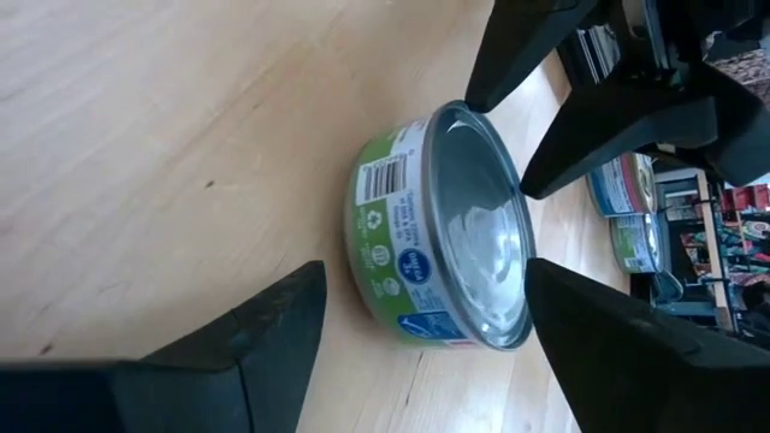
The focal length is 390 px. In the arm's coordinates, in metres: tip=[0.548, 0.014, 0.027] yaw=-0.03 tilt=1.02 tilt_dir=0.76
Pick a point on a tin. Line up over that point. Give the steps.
Tin: at (420, 241)
Where the gripper would land: (340, 289)
Gap right in the image ≈ 0.002 m
Gap up in the image ≈ 0.013 m
Image right, in the arm's axes = (cos(yaw), sin(yaw)) = (cos(-0.03), sin(-0.03)) = (1.000, -0.030)
Image up, in the arm's axes = (-sin(yaw), cos(yaw)) = (0.030, 1.000)
Move = gap right * image right + gap up * image up = 0.002 * (1.000, -0.030) + 0.013 * (0.030, 1.000) = (0.002, 0.013) m
New position = tip + move = (0.548, 0.014) + (0.002, 0.013) = (0.550, 0.027) m
Length of the move = sqrt(0.002^2 + 0.013^2) = 0.013 m
Lined up to begin with (within 0.02 m)? 0.013 < 0.02, so yes
